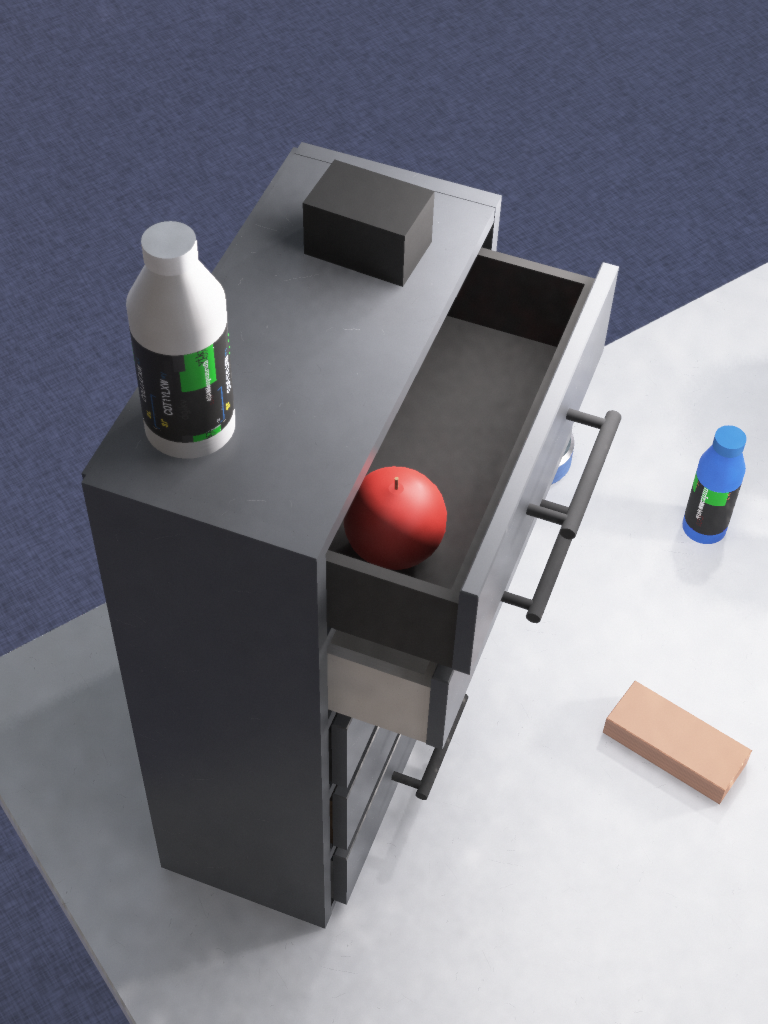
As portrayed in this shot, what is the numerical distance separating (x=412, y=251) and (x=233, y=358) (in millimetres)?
143

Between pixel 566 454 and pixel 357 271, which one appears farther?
pixel 566 454

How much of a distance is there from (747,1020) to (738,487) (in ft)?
1.661

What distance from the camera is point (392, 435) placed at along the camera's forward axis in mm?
1128

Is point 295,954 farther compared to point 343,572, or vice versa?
point 295,954

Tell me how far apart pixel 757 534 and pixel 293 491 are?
2.597ft

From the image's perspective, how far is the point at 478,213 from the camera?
1.123 meters

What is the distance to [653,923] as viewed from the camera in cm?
136.7

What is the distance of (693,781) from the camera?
143.8 cm

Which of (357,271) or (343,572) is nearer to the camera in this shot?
(343,572)

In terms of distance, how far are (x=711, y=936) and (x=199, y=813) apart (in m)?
0.452

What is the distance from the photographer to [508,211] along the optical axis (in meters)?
3.254

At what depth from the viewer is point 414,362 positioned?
1034 millimetres

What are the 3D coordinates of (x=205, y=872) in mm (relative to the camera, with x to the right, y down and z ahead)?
(-152, 308, 1361)

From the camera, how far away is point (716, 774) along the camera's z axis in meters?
1.425

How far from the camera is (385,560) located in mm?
1025

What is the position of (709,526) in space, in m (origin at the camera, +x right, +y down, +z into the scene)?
(0.326, 0.014, 1.594)
